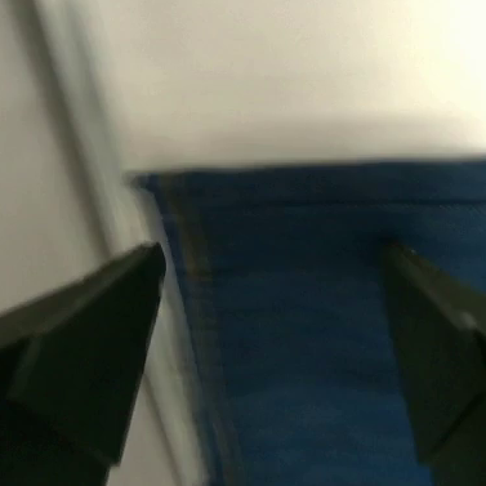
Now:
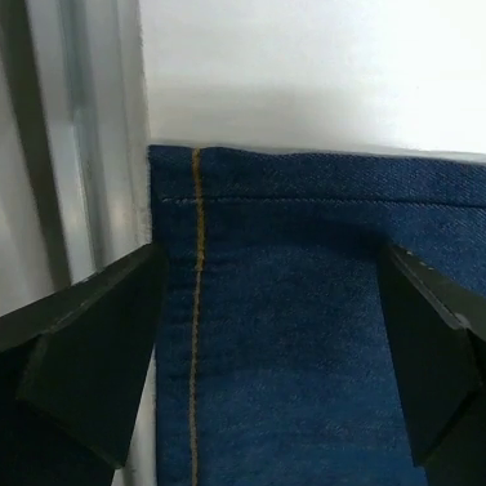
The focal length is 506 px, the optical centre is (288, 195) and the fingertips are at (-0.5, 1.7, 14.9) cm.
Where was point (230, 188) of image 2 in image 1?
[223, 202]
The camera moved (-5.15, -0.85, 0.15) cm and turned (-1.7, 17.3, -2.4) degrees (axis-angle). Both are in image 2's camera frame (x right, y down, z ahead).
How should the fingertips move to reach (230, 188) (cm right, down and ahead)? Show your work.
Same point in image 1: (223, 202)
Lens distortion: small
Without the rotation = (223, 202) rotated by (1.7, -17.3, 2.4) degrees = (56, 180)
Shift in x = 56 - 230 = -174 px
Pixels from centre = 56 - 288 = -232 px
Depth = (focal length × move right - pixels from centre × move ahead) / shift = (506 × (-5.15) - (-232) × 0.15) / (-174) = (-2605.9 - (-34.8)) / (-174) = -2571.1 / (-174) = 14.8 cm
Right of the camera = (x - centre x) × depth / focal length = (230 - 288) × 14.8 / 506 = -1.7 cm
Down from the camera = (y - centre y) × depth / focal length = (188 - 195) × 14.8 / 506 = -0.2 cm
From the fingertips = (right, down, depth) - fingertips = (-1.7, -0.2, 14.8) - (-0.5, 1.7, 14.9) = (-1.2, -1.9, -0.1) cm
Would the fingertips close on that exact spot? maybe
